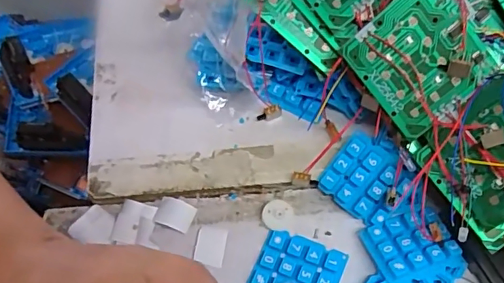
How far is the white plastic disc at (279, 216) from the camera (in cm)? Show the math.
Opposite edges: (260, 214), (294, 214)
Actual size ≈ 2.5 cm
Size in the image = 294 - 260 = 34 px
Focal length ≈ 470 px
Distance from the camera = focal length · actual size / size in the image = 470 · 2.5 / 34 = 34.6 cm
